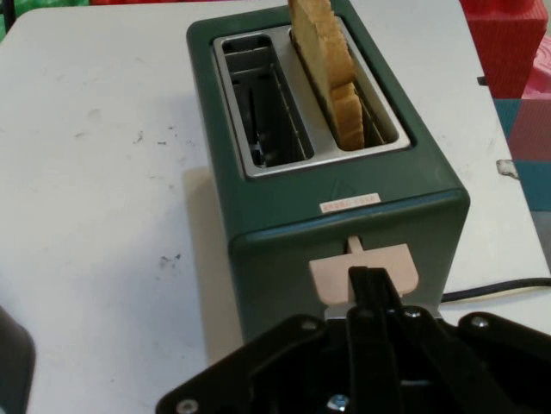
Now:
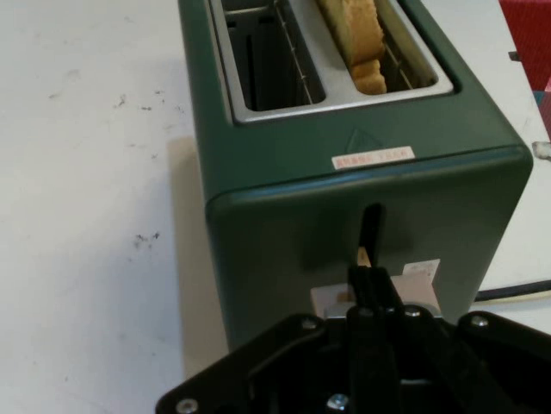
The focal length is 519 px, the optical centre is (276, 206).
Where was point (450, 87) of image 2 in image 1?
[408, 142]
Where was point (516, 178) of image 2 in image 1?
[458, 212]
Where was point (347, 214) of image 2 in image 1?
[333, 244]
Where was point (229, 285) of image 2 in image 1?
[246, 300]
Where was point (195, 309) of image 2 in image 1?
[214, 317]
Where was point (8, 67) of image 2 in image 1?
[35, 109]
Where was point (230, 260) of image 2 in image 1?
[247, 282]
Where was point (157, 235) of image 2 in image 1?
[178, 256]
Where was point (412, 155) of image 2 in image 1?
[379, 200]
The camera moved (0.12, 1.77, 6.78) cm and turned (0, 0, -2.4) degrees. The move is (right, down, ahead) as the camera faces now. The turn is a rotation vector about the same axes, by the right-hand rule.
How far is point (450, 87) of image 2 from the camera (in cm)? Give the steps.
Same point in image 1: (408, 142)
Lens distortion: small
Corrected for the turn = (408, 142) rotated by (0, 0, 2.4) degrees = (411, 148)
Parallax in y = 148 - 87 = 61 px
Pixels from centre = 148 - 206 = -58 px
Depth = (focal length × move down - pixels from centre × move ahead) / parallax = (519 × 1.77 - (-58) × 6.78) / 61 = (918.63 - (-393.24)) / 61 = 1311.87 / 61 = 21.5 cm
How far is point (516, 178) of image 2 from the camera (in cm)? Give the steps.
Same point in image 1: (458, 212)
Lens distortion: small
Corrected for the turn = (458, 212) rotated by (0, 0, 2.4) degrees = (458, 220)
Parallax in x = 458 - 516 = -58 px
Pixels from centre = 458 - 276 = 182 px
Depth = (focal length × move right - pixels from centre × move ahead) / parallax = (519 × 0.12 - 182 × 6.78) / (-58) = (62.28 - 1233.96) / (-58) = -1171.68 / (-58) = 20.2 cm
